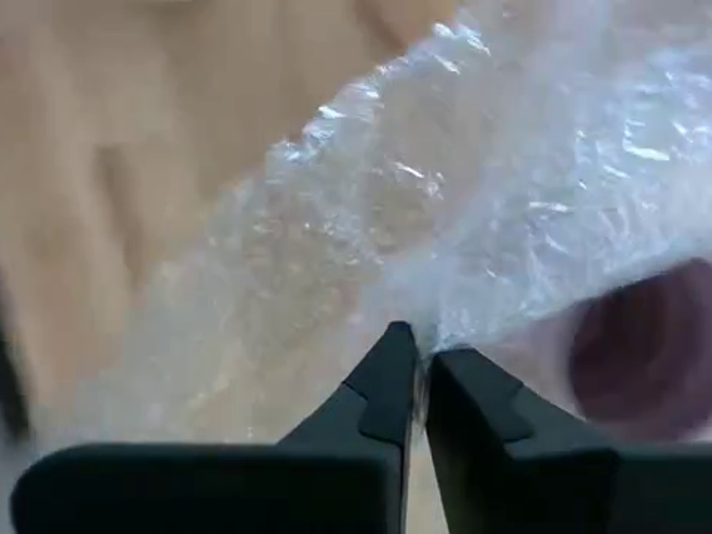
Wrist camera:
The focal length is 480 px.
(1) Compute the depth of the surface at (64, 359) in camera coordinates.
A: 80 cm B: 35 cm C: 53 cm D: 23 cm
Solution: D: 23 cm
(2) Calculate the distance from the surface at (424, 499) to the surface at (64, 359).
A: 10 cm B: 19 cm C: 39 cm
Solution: B: 19 cm
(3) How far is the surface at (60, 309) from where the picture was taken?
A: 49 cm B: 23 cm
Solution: B: 23 cm
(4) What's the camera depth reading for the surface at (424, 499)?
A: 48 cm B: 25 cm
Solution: B: 25 cm
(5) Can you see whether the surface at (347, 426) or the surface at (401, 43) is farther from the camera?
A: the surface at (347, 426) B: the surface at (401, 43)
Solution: B: the surface at (401, 43)
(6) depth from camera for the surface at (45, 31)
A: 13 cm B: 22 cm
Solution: B: 22 cm
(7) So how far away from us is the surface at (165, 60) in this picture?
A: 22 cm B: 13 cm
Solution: A: 22 cm
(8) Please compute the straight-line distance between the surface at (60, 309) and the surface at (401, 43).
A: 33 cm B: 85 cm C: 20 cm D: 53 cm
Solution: C: 20 cm
